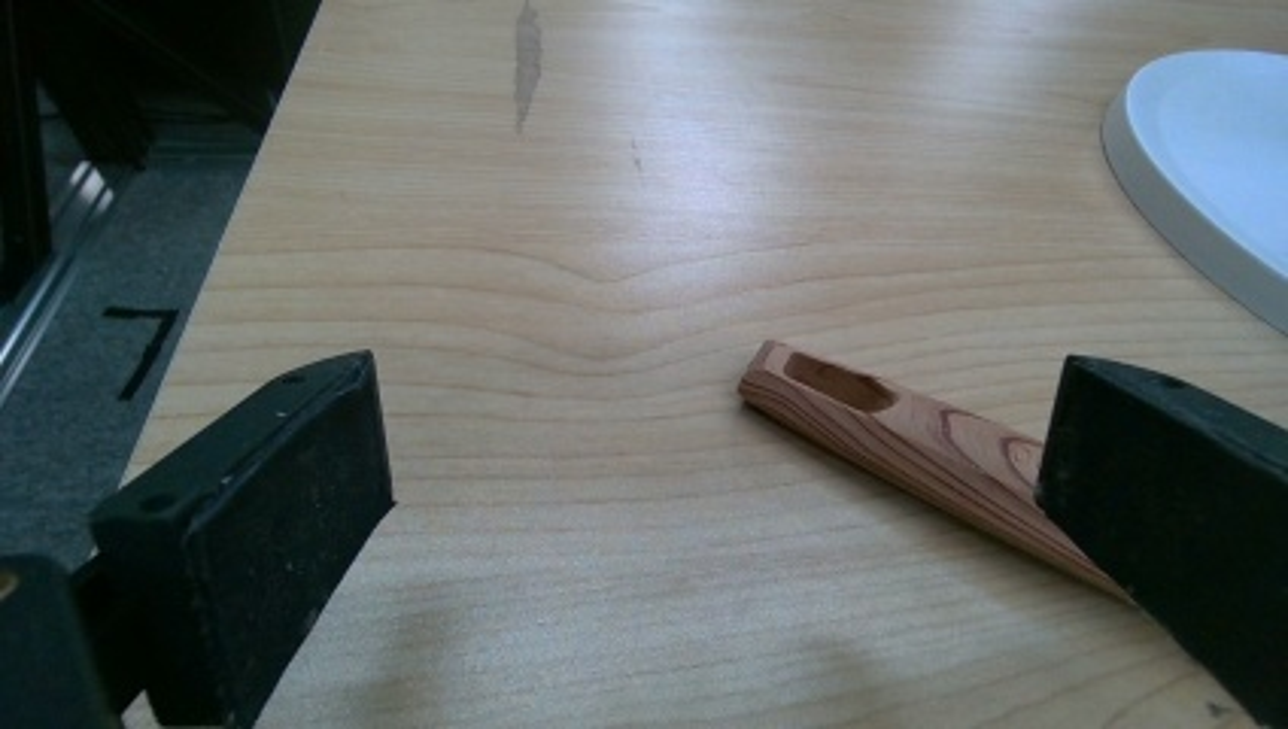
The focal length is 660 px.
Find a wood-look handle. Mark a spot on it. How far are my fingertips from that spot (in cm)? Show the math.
Where the fingertips would meet: at (703, 376), depth ≈ 11.2 cm
Wood-look handle: at (940, 451), depth ≈ 12.6 cm
Ahead = object depth − fingertip depth = 12.6 − 11.2 = 1.4 cm
Right of the fingertips ≈ 4.7 cm
Down from the fingertips ≈ 1.5 cm
Straight-line distance = √(ahead² + right² + down²) = √(1.4² + 4.7² + 1.5²) = 5.1 cm
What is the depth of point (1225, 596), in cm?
6.5
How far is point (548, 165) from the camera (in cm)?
19.2
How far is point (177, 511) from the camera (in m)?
0.05
